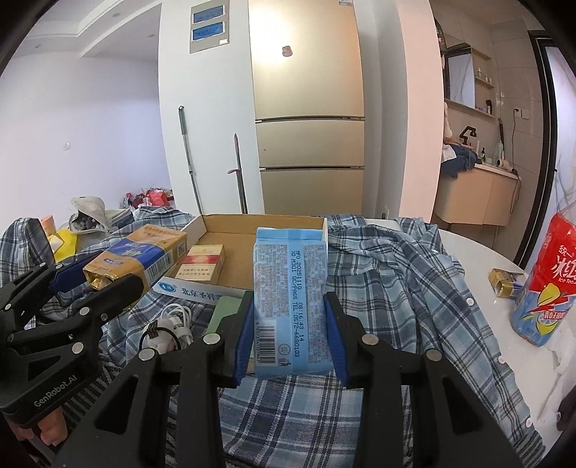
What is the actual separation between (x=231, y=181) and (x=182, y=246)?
62.08 inches

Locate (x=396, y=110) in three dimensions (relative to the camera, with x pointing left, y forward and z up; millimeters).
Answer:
(-643, 1025, 767)

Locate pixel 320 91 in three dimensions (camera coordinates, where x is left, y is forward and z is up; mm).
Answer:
(-153, 843, 685)

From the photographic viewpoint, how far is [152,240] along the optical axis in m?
0.162

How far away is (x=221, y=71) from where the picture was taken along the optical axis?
3.961 feet

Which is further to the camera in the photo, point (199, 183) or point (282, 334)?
point (199, 183)

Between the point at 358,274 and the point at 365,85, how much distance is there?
150.1 centimetres

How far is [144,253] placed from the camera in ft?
0.460

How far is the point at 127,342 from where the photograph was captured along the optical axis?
188 millimetres

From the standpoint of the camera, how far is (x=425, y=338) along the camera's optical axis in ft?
0.578

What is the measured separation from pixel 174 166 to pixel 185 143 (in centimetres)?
22.7

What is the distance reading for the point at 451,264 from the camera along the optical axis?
0.256 metres

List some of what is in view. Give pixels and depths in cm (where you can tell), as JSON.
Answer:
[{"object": "red bottle", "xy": [551, 277]}, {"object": "blue checked shirt", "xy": [414, 284], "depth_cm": 25.4}, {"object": "counter", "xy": [479, 259]}, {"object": "light blue pack", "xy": [290, 288], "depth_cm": 10.9}, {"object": "small gold pack", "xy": [504, 284]}]

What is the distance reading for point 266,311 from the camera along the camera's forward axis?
0.105m

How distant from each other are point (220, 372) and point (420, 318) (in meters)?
0.224

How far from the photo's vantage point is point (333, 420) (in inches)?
5.32

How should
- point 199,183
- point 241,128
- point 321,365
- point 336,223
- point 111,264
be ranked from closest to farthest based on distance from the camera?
point 321,365, point 111,264, point 336,223, point 241,128, point 199,183

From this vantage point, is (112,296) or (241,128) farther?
(241,128)
